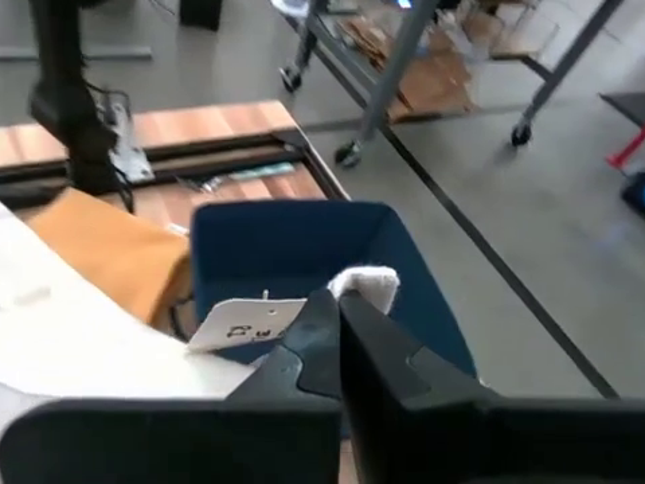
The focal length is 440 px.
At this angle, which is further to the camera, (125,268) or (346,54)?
(346,54)

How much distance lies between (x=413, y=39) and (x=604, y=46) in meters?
3.515

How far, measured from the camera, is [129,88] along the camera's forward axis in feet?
6.346

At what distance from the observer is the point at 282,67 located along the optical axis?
2.392 m

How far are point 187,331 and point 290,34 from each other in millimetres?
2527

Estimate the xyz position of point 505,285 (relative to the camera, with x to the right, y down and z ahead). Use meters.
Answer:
(0.753, 0.180, 1.842)

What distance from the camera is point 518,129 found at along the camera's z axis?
2575 mm

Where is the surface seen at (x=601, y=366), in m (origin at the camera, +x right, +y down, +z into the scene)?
(1.050, 0.470, 1.701)

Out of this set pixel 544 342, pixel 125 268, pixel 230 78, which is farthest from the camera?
pixel 230 78

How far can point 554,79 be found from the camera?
2.326 meters

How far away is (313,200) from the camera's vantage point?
0.561 meters

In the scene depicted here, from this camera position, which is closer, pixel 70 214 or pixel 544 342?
pixel 70 214

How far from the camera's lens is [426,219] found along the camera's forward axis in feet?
6.439

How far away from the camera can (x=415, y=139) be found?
234.3cm

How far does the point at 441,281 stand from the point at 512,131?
1.357 m

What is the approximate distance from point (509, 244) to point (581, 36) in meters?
1.084

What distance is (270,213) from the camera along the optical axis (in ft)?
1.811
